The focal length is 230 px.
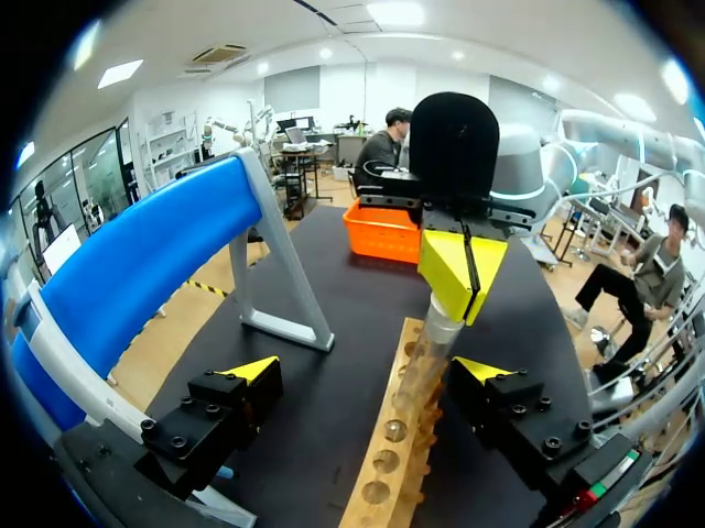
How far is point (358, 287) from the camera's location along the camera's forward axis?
0.44m

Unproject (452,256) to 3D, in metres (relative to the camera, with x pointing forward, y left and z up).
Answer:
(0.095, -0.038, 0.008)

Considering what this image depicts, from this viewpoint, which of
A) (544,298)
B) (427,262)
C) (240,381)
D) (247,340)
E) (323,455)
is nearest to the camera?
(240,381)

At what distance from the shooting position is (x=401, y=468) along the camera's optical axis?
0.14 meters

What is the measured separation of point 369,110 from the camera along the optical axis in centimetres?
415.5

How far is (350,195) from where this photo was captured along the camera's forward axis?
3094 mm

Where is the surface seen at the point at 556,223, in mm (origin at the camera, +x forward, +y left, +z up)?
(2936, -3313, 888)

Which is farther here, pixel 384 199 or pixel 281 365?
pixel 281 365

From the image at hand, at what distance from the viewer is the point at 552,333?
0.34 m

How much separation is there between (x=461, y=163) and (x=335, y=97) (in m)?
5.67

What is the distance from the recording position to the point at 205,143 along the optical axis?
1.98 meters

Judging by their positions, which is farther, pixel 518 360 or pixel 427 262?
pixel 518 360

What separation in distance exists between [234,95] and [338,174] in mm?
3607

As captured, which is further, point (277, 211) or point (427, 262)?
point (277, 211)

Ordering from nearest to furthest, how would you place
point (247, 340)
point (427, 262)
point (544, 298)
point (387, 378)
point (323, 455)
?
point (427, 262), point (323, 455), point (387, 378), point (247, 340), point (544, 298)

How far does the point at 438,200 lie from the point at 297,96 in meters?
6.15

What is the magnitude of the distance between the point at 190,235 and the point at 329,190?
3349mm

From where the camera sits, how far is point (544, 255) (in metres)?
1.82

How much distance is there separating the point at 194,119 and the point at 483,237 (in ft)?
17.45

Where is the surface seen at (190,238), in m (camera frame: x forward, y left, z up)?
(0.135, 0.127, 0.027)

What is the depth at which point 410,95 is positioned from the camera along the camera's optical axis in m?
3.70

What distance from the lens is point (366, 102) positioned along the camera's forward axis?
407.5cm

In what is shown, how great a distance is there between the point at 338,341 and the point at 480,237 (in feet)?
0.92
